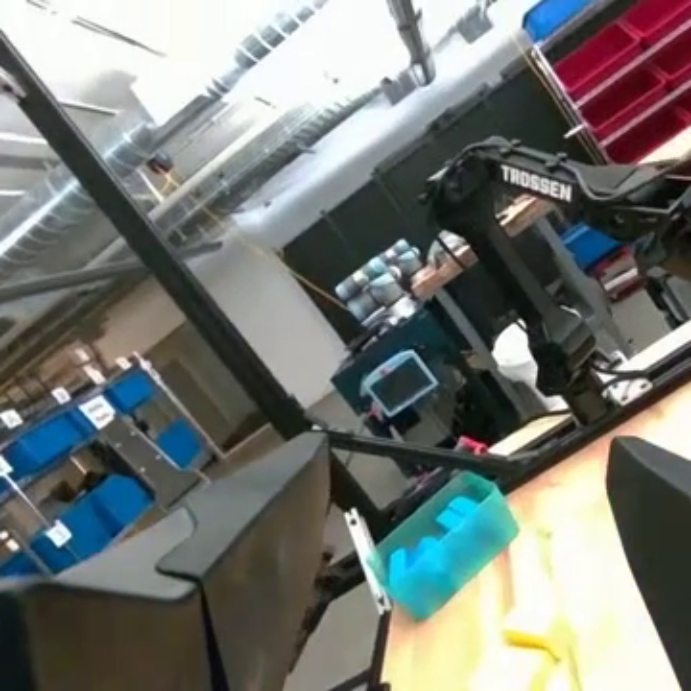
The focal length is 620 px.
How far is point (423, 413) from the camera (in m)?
3.02
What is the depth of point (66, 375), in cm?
403.2
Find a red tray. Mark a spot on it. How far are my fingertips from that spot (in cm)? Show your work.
Where the fingertips would meet: pixel (477, 454), depth ≈ 10.9 cm
Red tray: pixel (592, 64), depth ≈ 402.4 cm
Ahead = object depth − fingertip depth = 402.4 − 10.9 = 391.5 cm
Right of the fingertips ≈ 113.2 cm
Down from the fingertips ≈ -187.1 cm
Straight-line distance = √(ahead² + right² + down²) = √(391.5² + 113.2² + (-187.1)²) = 448.4 cm
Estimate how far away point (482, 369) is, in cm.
317.1
